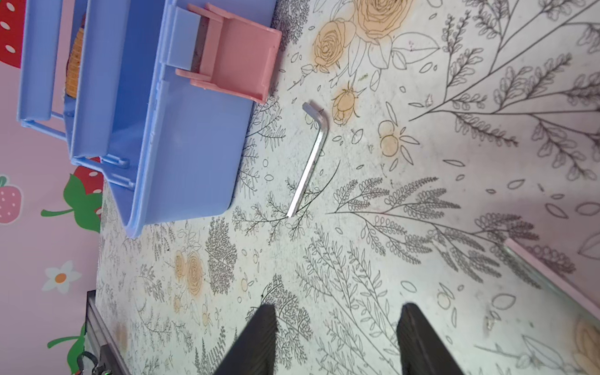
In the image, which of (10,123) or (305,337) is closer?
(305,337)

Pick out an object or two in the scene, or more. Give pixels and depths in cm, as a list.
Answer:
- hex key (311,161): 18.5 cm
- pink latch (231,57): 20.3 cm

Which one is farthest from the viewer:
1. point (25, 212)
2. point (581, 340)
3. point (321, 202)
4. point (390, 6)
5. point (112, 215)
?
point (25, 212)

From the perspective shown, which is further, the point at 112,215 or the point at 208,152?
the point at 112,215

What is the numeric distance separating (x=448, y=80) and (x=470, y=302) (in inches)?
3.35

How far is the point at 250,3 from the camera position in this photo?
20.1 cm

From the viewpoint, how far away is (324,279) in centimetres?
18.3

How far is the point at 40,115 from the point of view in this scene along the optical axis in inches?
12.42

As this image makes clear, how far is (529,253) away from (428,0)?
0.11 m

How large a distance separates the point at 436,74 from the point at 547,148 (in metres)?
0.05

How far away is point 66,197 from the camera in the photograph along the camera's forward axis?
2.423ft

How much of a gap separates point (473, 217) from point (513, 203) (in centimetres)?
1.6

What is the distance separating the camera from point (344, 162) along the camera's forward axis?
169mm

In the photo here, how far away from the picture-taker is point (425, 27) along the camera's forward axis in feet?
0.42

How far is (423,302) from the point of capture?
135 millimetres

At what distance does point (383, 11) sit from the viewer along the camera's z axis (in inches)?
5.73

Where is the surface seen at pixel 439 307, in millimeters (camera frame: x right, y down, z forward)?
(59, 47, 129)

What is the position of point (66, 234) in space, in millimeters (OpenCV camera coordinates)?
(-499, 89, 748)
